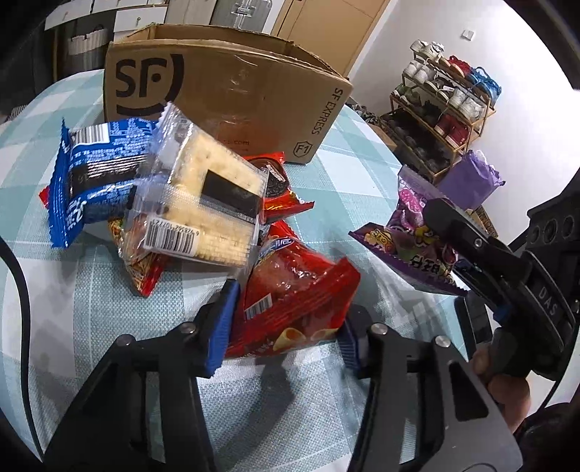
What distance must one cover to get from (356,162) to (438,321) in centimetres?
24.9

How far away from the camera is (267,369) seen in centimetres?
11.6

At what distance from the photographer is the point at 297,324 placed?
0.08m

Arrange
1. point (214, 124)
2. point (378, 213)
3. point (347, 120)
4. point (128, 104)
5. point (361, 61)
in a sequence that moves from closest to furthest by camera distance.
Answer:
point (128, 104), point (214, 124), point (378, 213), point (347, 120), point (361, 61)

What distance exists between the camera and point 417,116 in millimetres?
1430

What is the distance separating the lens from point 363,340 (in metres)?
0.07

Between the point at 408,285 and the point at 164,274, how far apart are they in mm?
224

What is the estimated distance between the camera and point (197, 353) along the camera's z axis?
0.214 feet

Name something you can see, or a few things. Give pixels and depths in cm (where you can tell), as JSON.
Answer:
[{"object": "red bag", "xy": [294, 291]}, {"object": "cracker pack", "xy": [207, 203], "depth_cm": 10.9}, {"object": "shoe rack", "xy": [446, 109], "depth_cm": 122.5}, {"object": "red cookie pack", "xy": [277, 189], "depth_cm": 16.5}, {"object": "orange noodle pack", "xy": [140, 263]}, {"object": "box", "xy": [232, 94], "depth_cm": 14.7}]

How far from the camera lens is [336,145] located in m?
0.33

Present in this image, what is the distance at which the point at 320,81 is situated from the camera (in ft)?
0.51

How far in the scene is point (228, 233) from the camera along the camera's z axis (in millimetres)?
121

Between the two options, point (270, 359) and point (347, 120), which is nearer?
point (270, 359)

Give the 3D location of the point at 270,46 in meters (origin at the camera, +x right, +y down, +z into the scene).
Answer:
(-0.019, -0.272, 0.252)

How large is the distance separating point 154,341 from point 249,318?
44mm

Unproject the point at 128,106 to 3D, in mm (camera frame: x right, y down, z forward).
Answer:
(-118, -93, 121)

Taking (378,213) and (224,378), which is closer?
(224,378)

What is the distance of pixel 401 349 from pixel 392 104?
89.65 inches
